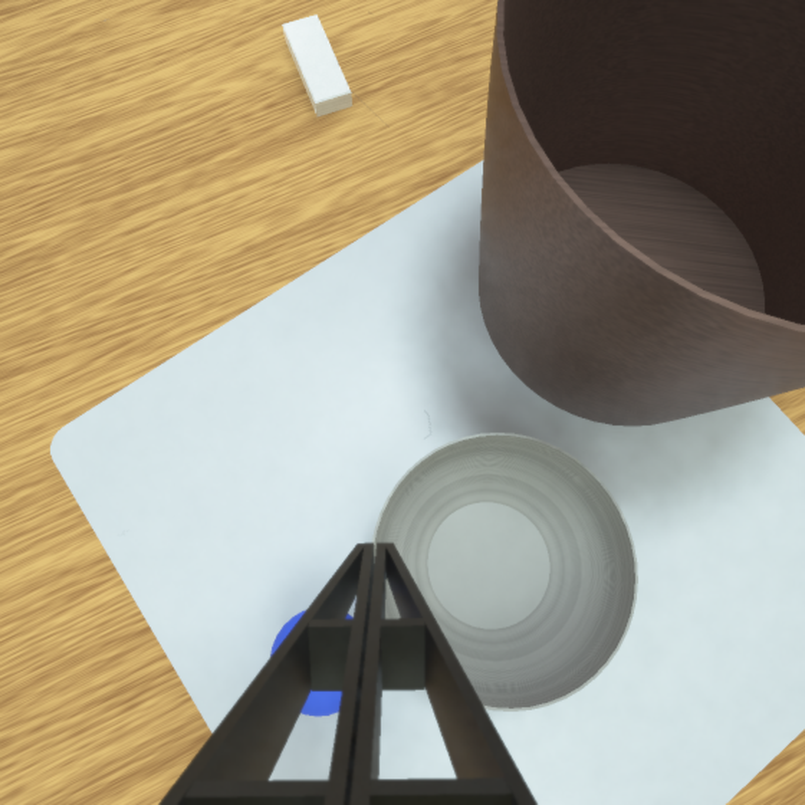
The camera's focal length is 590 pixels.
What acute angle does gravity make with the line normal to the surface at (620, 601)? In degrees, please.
81°

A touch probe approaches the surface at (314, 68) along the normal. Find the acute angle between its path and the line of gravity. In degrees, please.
0°

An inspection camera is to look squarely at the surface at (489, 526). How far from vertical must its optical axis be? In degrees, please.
0°

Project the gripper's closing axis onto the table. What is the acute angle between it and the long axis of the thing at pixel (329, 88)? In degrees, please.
69°

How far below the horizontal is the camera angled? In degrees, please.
74°

